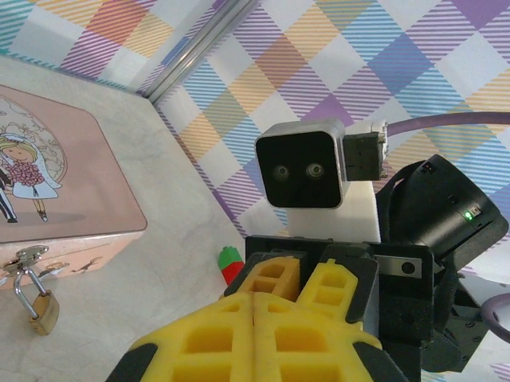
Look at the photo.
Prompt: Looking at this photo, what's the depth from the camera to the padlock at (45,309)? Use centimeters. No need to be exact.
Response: The depth is 27 centimeters.

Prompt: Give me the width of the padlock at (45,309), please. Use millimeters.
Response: Roughly 25 millimeters.

